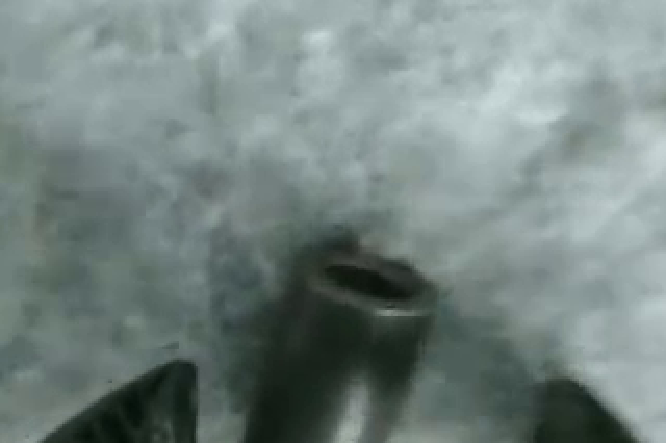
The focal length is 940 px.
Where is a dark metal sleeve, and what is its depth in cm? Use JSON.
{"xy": [336, 381], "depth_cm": 10.9}
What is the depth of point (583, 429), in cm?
10.9
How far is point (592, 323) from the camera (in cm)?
11.6
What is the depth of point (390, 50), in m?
0.111
